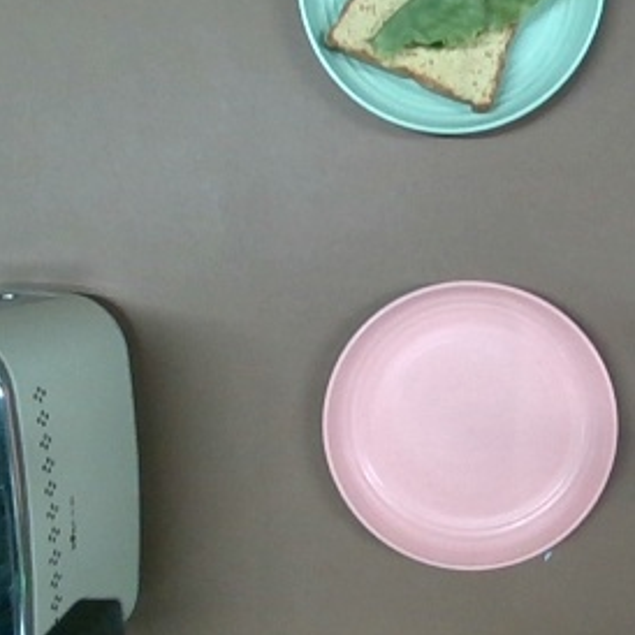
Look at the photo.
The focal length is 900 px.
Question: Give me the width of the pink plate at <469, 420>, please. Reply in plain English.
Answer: In reality, the pink plate at <469, 420> is 20.0 centimeters wide.

